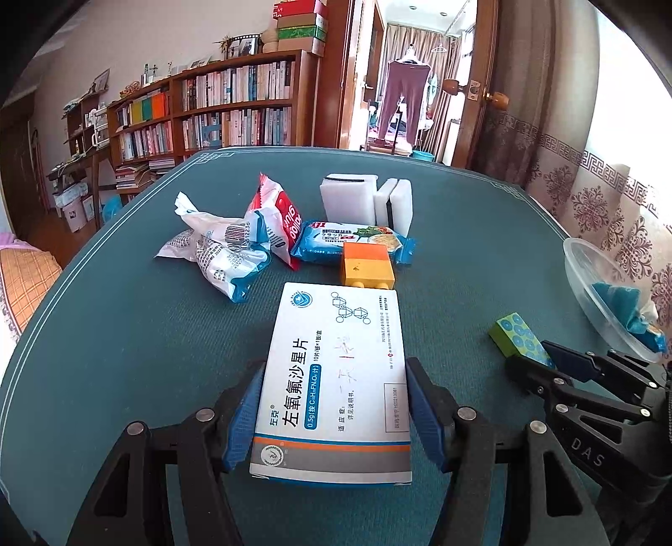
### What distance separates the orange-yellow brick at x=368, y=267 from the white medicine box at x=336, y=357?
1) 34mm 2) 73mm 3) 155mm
2) 73mm

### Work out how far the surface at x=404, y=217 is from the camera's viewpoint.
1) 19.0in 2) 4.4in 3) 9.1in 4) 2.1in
3) 9.1in

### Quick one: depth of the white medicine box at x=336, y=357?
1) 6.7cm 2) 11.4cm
2) 11.4cm

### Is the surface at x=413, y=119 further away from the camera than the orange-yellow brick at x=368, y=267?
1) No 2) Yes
2) Yes

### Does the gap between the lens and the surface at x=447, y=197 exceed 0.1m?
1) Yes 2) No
1) Yes

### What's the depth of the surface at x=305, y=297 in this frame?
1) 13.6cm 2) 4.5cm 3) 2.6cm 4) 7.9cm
1) 13.6cm

